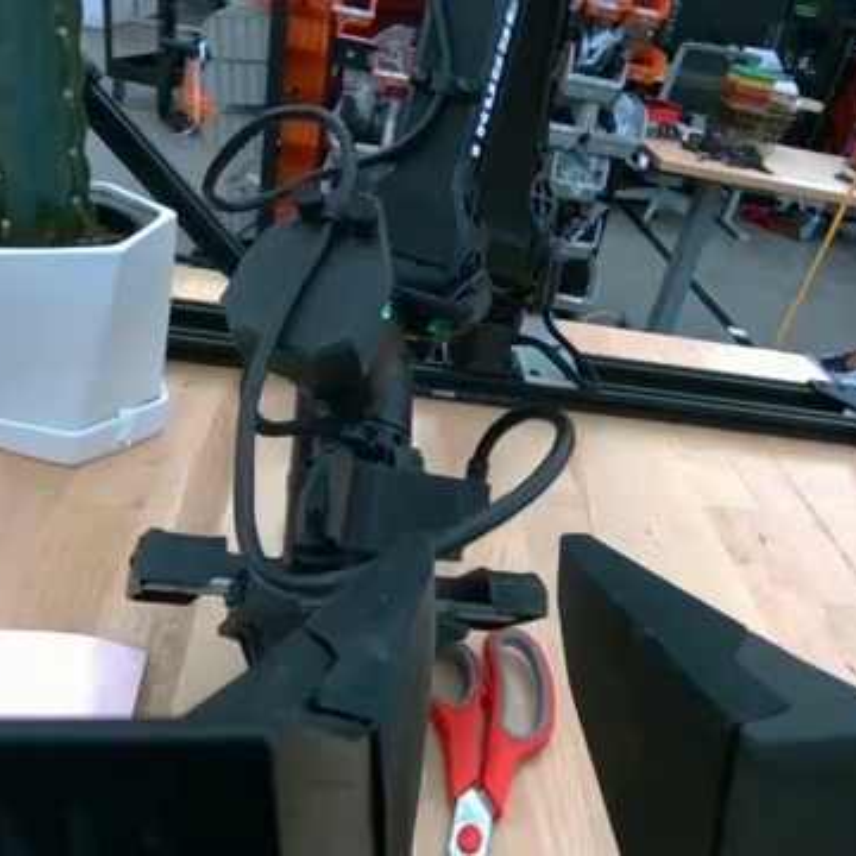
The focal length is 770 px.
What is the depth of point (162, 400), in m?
0.51
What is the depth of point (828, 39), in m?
3.98
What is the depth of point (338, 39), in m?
2.09
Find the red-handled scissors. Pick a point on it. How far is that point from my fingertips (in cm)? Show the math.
Where the fingertips would meet: at (494, 563), depth ≈ 10.9 cm
Red-handled scissors: at (488, 750), depth ≈ 34.5 cm
Ahead = object depth − fingertip depth = 34.5 − 10.9 = 23.6 cm
Right of the fingertips ≈ 2.1 cm
Down from the fingertips ≈ 12.4 cm
Distance = √(ahead² + right² + down²) = √(23.6² + 2.1² + 12.4²) = 26.7 cm
